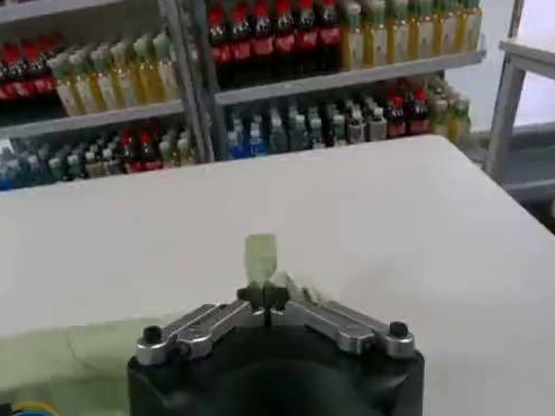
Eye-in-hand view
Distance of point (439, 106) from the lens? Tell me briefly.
Estimated at 1.31 meters.
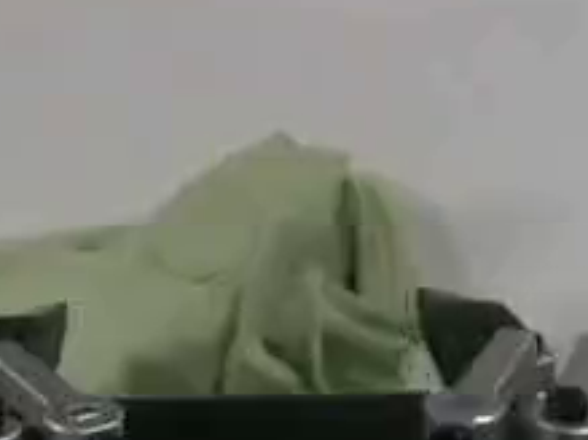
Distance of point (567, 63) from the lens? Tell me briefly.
Estimated at 0.43 meters.
